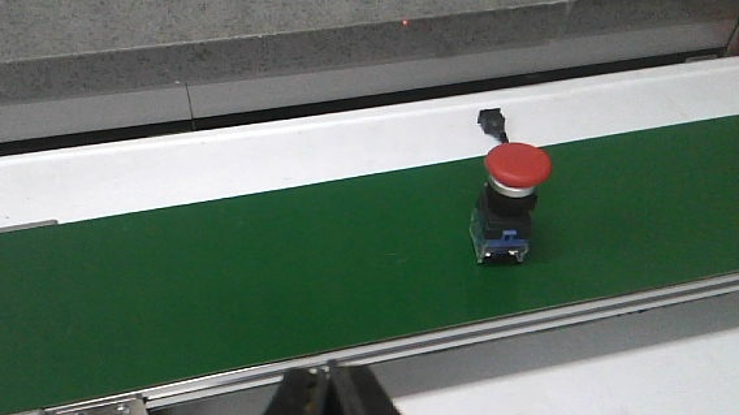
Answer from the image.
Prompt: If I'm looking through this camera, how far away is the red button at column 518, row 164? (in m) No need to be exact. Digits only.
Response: 0.37

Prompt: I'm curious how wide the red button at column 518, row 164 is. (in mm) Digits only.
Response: 37

